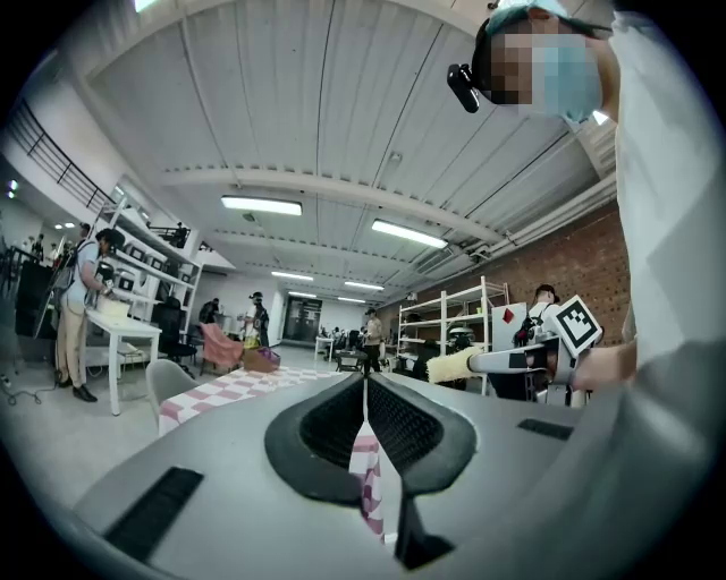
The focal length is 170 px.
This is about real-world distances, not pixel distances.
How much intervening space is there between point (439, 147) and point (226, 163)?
265.1cm

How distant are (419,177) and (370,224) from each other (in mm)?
1255

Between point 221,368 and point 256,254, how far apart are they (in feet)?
10.244

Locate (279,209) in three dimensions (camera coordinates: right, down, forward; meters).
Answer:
(-1.137, -1.093, 2.045)

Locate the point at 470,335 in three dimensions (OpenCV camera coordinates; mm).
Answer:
(1815, 793, 2599)

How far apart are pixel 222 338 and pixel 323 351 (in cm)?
381.8

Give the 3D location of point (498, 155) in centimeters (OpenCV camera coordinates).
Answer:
(146.2, -146.1, 127.7)

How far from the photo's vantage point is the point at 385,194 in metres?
2.081

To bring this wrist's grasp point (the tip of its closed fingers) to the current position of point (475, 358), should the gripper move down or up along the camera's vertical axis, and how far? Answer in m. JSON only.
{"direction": "down", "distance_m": 0.041}

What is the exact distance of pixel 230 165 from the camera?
159.8 cm

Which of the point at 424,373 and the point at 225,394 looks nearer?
the point at 225,394

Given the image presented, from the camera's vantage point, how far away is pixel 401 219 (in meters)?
2.681

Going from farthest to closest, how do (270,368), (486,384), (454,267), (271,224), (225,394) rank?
(454,267) → (271,224) → (486,384) → (270,368) → (225,394)

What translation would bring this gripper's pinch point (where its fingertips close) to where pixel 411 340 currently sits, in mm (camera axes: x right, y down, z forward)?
(1213, 1264, 4126)

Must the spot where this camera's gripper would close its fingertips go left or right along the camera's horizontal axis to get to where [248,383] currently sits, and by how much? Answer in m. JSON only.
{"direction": "left", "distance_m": 0.512}

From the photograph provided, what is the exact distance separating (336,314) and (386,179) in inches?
177.30

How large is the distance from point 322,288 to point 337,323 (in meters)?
1.269

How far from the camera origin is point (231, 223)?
9.781 feet

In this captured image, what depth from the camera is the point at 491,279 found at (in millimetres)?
2708

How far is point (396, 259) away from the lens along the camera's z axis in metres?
4.122

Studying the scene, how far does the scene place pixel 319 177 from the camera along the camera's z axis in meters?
1.927

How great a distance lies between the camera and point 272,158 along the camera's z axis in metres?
1.629

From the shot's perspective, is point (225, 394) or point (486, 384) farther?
point (486, 384)

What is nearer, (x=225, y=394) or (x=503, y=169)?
(x=225, y=394)

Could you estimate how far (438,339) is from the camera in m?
3.919

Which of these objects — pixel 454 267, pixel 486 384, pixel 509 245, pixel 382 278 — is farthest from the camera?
pixel 382 278

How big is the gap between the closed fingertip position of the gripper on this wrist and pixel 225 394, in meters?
0.674
